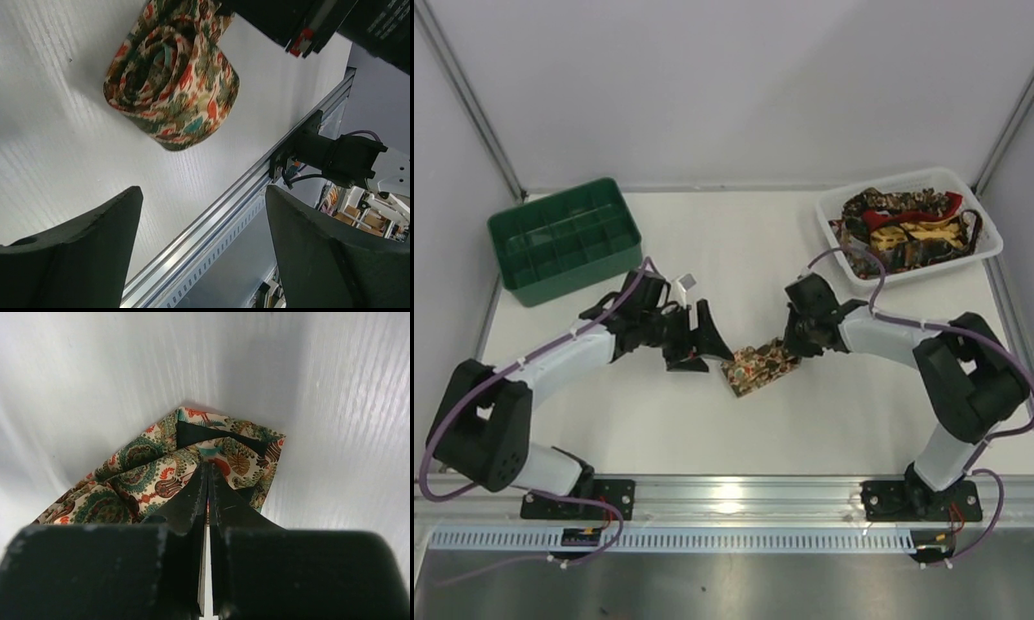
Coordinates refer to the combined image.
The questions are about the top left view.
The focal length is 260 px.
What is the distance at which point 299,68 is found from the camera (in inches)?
16.73

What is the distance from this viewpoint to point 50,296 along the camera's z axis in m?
0.06

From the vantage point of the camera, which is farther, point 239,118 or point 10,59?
point 239,118

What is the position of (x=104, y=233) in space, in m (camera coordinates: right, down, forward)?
(-0.037, 0.029, 0.096)

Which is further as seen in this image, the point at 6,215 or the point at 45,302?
the point at 6,215

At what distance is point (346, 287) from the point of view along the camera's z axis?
65mm

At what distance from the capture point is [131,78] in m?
0.18

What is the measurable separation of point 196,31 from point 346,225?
149 mm

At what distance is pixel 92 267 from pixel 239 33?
0.27 meters

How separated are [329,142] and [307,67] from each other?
145 mm

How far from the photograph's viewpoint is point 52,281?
0.06 metres

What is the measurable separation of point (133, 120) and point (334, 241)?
0.507 ft

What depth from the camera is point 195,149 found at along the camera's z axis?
29.8 centimetres

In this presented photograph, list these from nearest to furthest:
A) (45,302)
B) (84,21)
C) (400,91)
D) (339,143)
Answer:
(45,302) → (84,21) → (339,143) → (400,91)

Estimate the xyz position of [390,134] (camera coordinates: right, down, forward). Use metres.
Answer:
(0.491, -0.052, 0.693)

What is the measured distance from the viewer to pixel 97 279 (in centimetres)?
9.0

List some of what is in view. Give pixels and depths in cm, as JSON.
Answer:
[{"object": "necktie", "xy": [170, 78], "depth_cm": 17.3}, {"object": "aluminium rail", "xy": [223, 221], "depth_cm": 42.3}]

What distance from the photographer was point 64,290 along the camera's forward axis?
6.9 cm
